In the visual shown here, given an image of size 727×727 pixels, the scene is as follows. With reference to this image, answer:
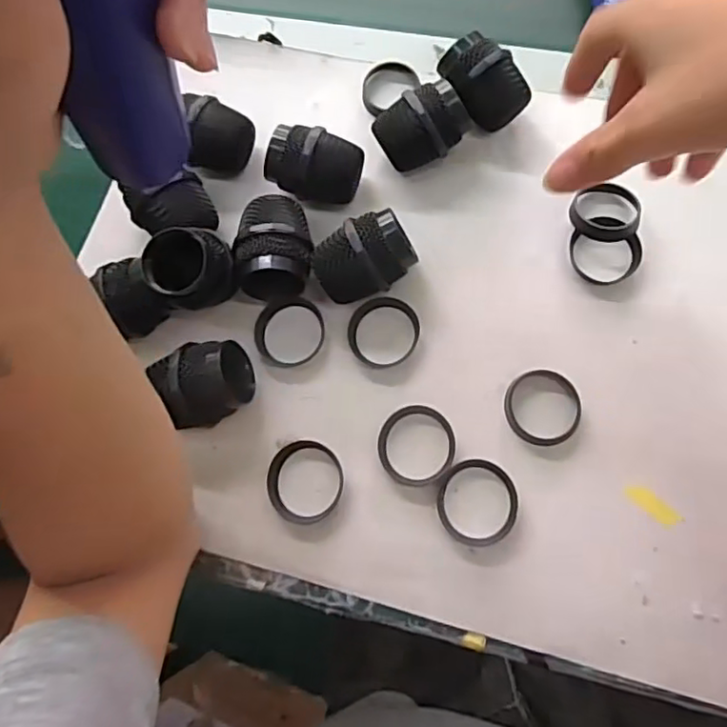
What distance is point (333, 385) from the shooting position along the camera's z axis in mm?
371

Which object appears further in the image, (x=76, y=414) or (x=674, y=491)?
(x=674, y=491)

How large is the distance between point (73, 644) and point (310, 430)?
0.150 metres

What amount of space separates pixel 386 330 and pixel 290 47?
0.235m

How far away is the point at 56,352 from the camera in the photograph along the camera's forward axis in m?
0.207

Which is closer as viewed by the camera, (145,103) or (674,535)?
(145,103)

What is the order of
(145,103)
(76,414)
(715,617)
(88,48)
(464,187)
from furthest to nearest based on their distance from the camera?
(464,187), (715,617), (76,414), (145,103), (88,48)

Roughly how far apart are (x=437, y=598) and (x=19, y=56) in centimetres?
31.7

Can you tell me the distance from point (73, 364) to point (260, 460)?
166 millimetres

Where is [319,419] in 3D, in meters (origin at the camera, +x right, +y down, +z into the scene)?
(-0.024, 0.029, 0.369)

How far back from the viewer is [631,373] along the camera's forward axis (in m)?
0.348

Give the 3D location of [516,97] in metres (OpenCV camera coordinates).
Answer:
(0.103, -0.179, 0.363)

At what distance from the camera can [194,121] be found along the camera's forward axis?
1.211 ft

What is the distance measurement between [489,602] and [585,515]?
7.0cm

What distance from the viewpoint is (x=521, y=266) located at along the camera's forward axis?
0.370m

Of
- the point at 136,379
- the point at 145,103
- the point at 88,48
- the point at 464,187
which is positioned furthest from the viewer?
the point at 464,187

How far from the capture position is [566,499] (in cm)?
34.4

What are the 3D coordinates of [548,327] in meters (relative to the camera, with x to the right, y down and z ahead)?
(0.116, -0.025, 0.362)

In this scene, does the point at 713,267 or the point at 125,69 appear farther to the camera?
the point at 713,267

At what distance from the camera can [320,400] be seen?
370 mm

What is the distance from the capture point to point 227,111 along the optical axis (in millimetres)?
386

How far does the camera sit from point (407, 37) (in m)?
0.417

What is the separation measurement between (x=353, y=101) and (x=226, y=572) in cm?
31.6
